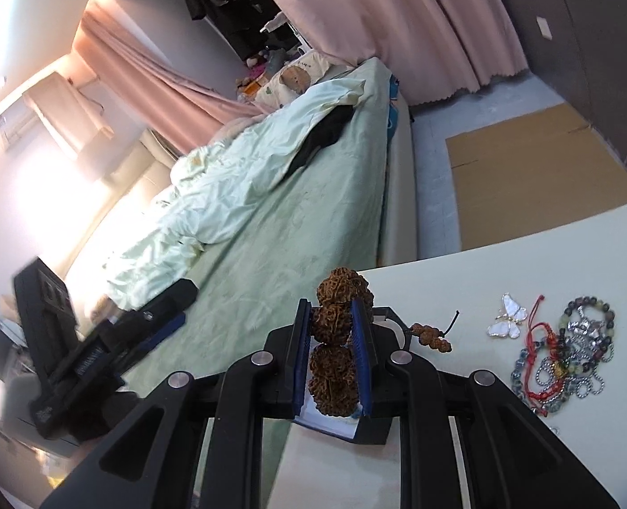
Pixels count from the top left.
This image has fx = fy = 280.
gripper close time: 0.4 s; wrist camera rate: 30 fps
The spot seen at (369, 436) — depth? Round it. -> 0.18 meters
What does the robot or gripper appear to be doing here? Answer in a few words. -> Handling a brown beaded bracelet
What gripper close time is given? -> 0.4 s
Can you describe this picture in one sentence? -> A black gripper is at a string of rough brown beads by the edge of a white table with jewellery on it, with a bed in pale green bedding and pink curtains behind.
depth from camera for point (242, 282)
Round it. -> 0.54 meters
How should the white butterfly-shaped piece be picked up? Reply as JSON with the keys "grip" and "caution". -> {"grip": "pinch lightly by the edges", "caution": "avoid squeezing or bending the wings"}
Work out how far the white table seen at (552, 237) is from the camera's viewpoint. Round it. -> 0.20 meters
